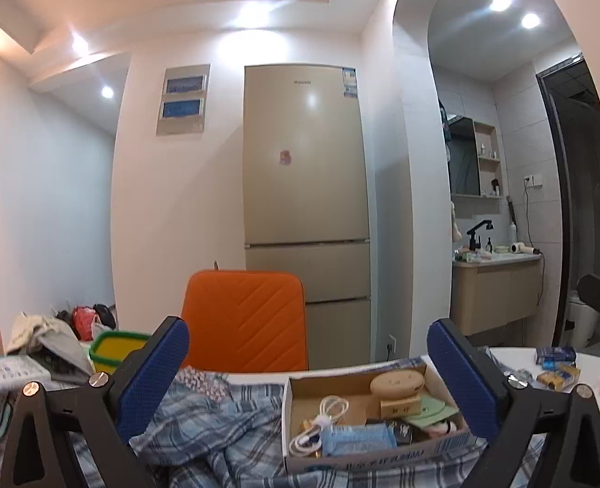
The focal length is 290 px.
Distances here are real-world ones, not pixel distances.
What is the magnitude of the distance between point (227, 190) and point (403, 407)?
58.70 inches

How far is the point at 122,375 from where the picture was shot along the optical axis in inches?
2.77

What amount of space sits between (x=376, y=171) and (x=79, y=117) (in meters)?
3.223

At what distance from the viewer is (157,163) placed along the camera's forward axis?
5.043ft

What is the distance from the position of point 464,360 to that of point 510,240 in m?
2.193

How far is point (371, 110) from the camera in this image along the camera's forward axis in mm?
1665

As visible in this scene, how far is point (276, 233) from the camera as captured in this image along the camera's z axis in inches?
44.28

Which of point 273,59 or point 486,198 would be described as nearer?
point 273,59

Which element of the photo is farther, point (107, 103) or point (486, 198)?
point (107, 103)

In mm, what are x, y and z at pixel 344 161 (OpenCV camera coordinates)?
(185, -346, 1151)

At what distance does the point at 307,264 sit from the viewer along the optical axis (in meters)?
1.142

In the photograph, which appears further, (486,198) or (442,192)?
(486,198)

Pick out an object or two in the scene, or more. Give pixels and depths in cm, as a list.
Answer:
- blue plaid shirt (224, 446): 26.8 cm
- orange chair (245, 321): 70.6 cm

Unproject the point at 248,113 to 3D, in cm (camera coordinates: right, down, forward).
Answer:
(-21.9, -54.5, 109.5)

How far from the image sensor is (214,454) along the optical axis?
249 mm

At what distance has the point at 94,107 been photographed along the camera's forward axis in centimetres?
220.4

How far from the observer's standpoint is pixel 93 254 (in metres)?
2.745

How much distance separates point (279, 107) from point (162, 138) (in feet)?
2.900
